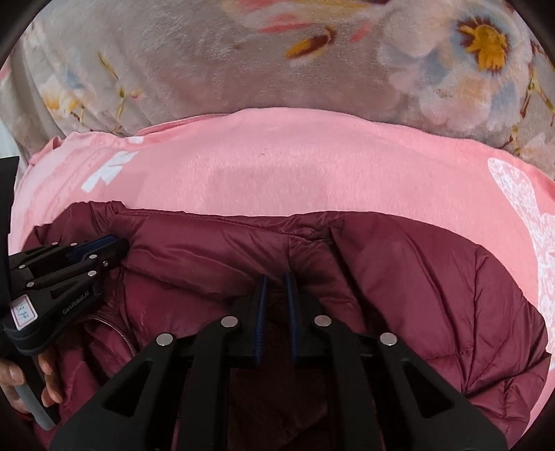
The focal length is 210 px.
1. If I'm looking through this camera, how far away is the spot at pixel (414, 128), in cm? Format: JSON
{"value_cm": 20.2}
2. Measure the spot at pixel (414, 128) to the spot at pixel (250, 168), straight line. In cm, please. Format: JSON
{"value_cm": 20.6}
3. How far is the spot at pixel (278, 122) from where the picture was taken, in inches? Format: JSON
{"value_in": 7.9}
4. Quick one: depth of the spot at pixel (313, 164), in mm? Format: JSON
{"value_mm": 158}
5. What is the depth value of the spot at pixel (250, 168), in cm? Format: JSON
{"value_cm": 16.6}
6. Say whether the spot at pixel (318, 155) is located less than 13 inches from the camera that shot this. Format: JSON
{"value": true}
